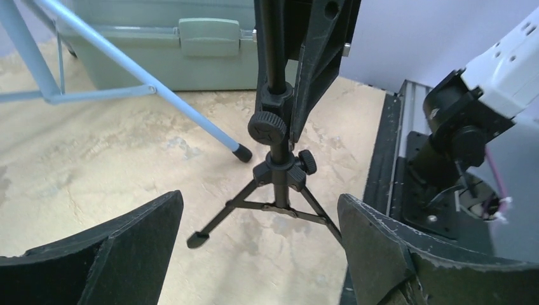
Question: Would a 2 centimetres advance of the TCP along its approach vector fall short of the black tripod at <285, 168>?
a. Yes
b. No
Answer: a

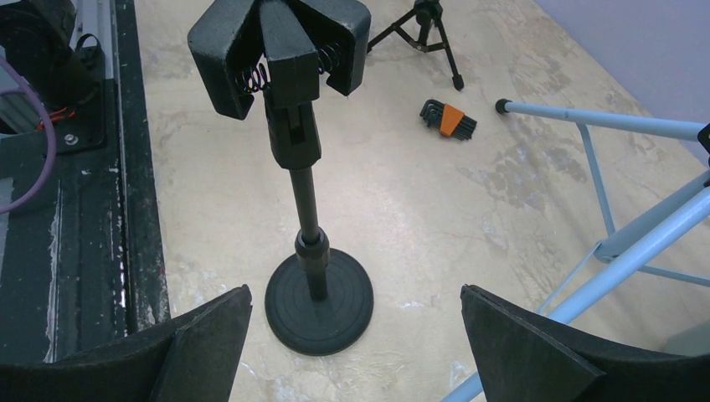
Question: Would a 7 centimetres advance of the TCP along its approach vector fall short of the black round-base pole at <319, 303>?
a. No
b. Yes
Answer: b

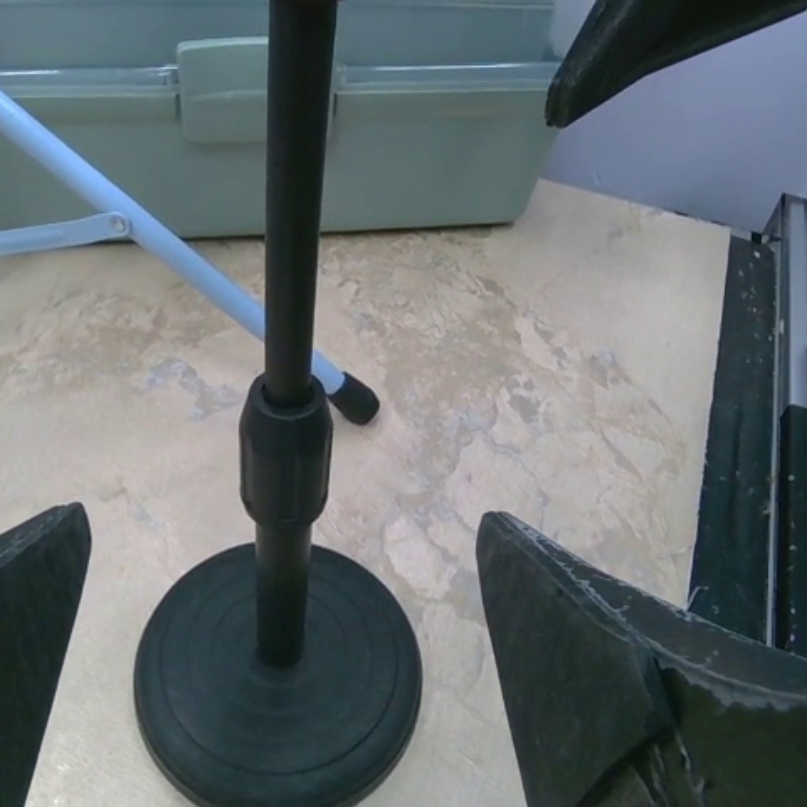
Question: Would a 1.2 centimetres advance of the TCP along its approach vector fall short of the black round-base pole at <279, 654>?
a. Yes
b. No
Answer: a

